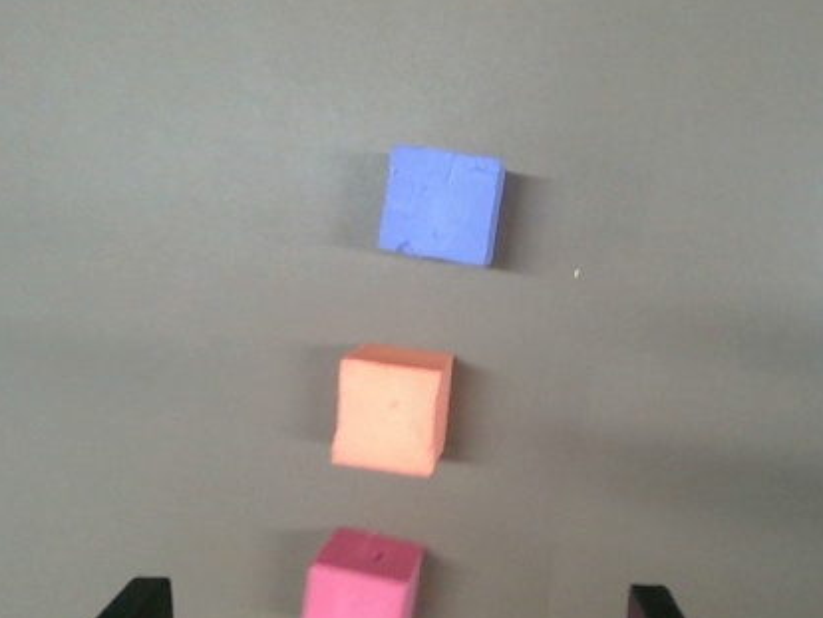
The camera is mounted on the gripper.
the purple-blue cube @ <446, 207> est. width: 64 millimeters
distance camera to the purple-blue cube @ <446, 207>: 425 millimeters
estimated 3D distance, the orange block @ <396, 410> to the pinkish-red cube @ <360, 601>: 121 millimeters
